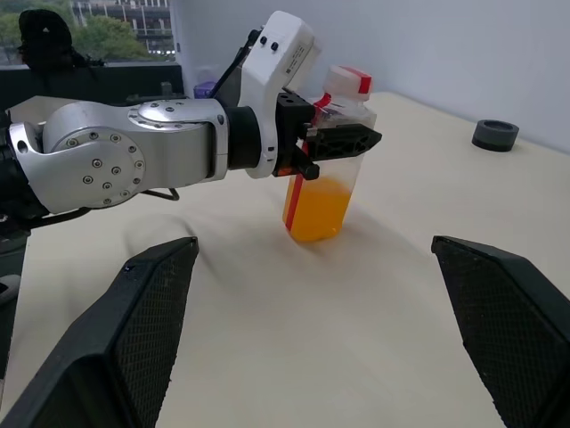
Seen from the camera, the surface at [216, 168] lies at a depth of 0.26 m.
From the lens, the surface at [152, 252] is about 0.08 m away.
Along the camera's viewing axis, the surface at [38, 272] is 0.33 m out.
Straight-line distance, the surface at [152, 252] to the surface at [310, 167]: 0.22 m.
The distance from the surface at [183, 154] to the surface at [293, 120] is 0.09 m.
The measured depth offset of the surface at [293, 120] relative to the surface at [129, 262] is 0.19 m.
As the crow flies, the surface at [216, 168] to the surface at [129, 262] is 0.19 m.
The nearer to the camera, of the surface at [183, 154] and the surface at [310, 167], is the surface at [183, 154].
